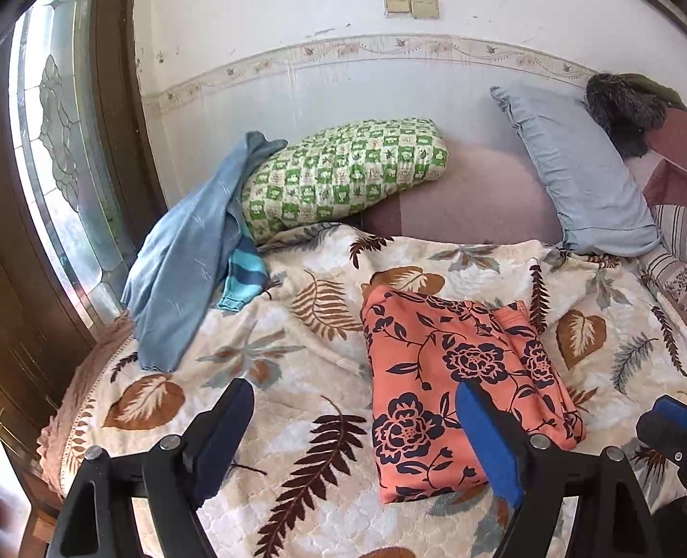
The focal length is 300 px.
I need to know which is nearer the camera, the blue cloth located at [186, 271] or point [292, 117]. The blue cloth located at [186, 271].
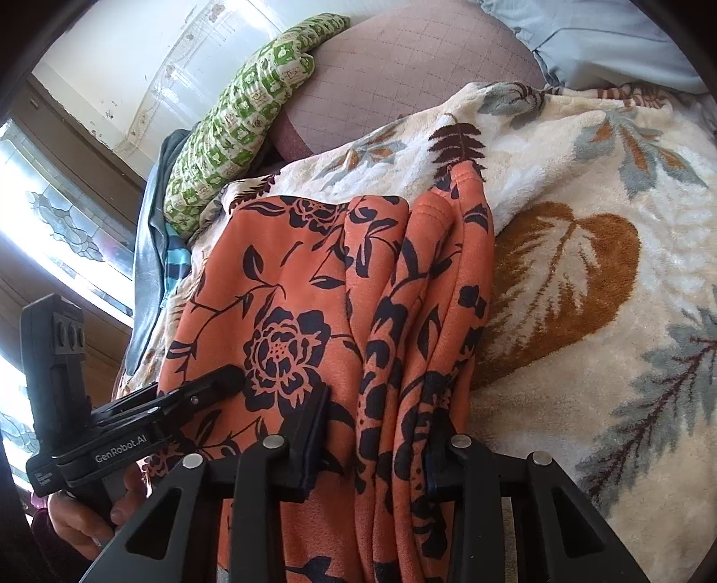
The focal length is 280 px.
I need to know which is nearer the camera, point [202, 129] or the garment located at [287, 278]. The garment located at [287, 278].
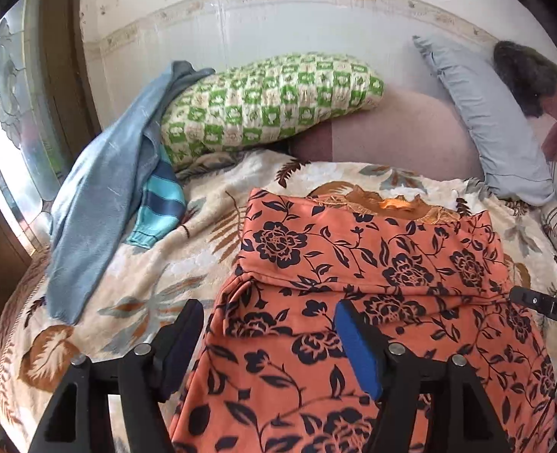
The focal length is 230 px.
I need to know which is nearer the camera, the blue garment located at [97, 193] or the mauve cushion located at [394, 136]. The blue garment.
